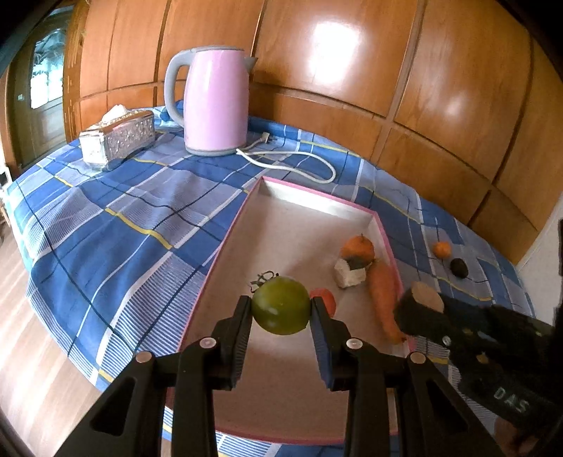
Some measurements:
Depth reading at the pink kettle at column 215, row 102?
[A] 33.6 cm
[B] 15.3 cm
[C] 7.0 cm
[A]
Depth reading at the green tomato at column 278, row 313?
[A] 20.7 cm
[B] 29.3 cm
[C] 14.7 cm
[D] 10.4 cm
[D]
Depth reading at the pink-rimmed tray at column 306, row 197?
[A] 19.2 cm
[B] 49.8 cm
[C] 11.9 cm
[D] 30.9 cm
[D]
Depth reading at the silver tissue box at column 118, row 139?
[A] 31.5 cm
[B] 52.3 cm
[A]
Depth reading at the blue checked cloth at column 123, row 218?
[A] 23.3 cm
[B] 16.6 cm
[A]
